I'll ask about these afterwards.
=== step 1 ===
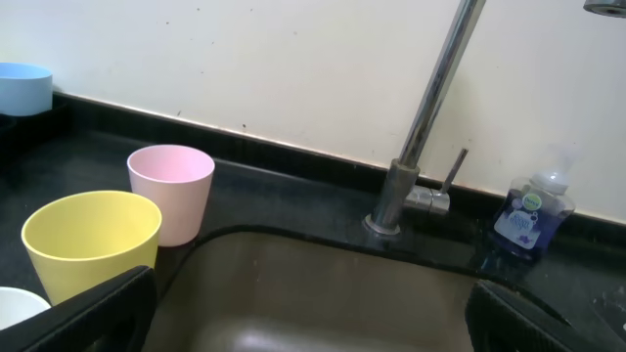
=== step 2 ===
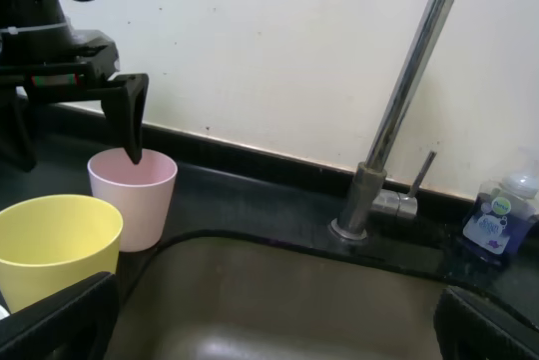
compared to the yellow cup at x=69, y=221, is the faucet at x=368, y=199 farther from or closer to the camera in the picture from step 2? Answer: farther
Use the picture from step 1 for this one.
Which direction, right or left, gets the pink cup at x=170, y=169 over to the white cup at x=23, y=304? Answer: left
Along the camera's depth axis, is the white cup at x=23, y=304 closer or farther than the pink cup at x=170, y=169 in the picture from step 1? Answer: closer
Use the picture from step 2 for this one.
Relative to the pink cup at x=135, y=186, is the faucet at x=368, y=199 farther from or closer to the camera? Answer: farther
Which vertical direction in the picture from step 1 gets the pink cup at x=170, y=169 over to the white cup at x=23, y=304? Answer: down
